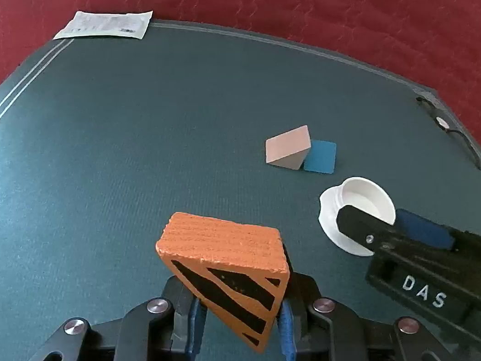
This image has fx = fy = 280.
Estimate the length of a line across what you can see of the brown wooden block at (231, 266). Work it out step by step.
Real span ~ 3.3 cm
Opposite edges: (201, 300), (268, 227)
Span in pixels = sqrt((268 - 201)**2 + (300 - 227)**2) = 99 px
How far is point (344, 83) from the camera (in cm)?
39.0
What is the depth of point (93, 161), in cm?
19.1
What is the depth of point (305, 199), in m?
0.213
